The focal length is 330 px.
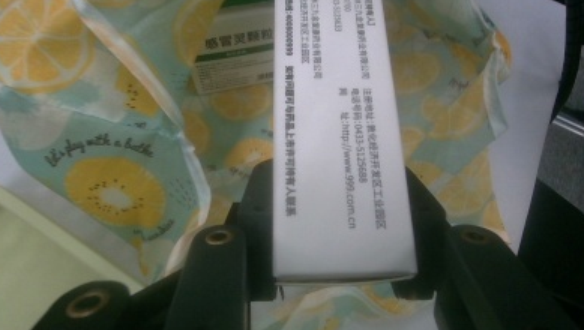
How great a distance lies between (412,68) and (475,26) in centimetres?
7.2

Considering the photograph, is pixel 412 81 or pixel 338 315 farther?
pixel 412 81

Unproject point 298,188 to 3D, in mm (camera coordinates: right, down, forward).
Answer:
(1, 5, 71)

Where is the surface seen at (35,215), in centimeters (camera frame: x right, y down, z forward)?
(-10.9, 2.1, 13.9)

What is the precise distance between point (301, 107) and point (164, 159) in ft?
0.407

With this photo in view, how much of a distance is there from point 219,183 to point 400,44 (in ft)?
0.677

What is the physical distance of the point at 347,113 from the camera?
0.079m

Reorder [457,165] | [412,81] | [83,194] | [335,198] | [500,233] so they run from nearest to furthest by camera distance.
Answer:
[335,198]
[83,194]
[457,165]
[500,233]
[412,81]

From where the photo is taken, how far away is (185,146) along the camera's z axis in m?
0.173

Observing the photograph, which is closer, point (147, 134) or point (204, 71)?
point (147, 134)

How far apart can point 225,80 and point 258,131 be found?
0.155 ft

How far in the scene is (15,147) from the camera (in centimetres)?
16.2

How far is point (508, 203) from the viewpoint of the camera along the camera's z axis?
0.809ft

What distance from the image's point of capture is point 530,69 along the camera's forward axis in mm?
299

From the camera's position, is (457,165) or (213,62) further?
(213,62)

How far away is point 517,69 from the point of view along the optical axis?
0.976 ft

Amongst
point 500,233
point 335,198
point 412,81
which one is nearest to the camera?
point 335,198

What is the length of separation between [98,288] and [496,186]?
0.900 feet

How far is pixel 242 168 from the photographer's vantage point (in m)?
0.240

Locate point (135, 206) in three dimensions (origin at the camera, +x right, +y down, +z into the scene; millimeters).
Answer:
(-88, 23, 184)

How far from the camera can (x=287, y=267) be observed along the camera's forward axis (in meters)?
0.065

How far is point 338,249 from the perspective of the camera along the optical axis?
0.067 meters
